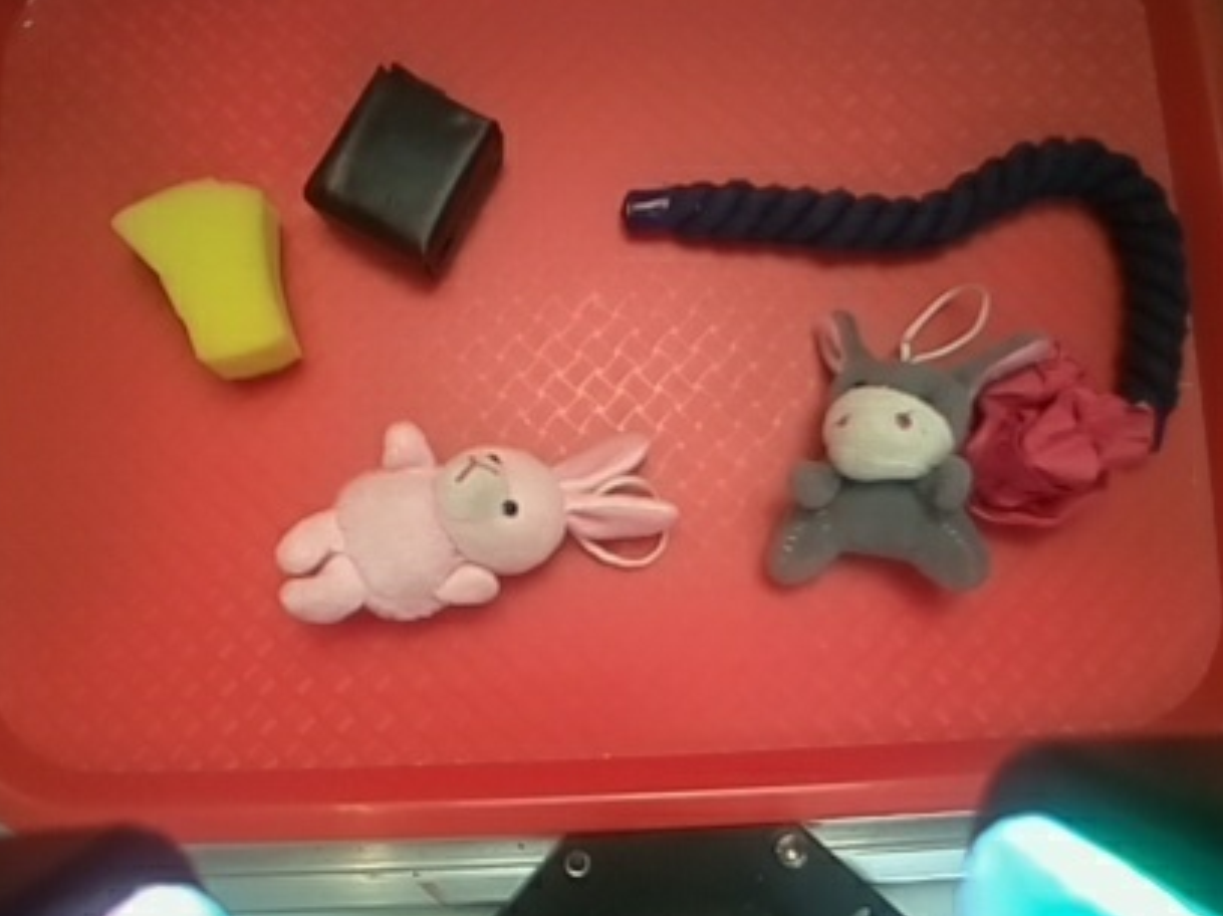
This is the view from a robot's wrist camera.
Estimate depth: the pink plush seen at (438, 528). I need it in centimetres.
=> 26.3 centimetres.
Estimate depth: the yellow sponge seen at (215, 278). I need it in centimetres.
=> 27.3 centimetres.
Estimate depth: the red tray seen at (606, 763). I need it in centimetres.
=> 28.6 centimetres.
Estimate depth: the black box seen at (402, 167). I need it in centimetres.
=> 28.1 centimetres.
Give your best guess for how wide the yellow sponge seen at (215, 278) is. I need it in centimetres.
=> 3.5 centimetres.
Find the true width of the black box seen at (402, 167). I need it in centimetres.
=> 4.5 centimetres.
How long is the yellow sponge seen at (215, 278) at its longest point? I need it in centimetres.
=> 6.0 centimetres.
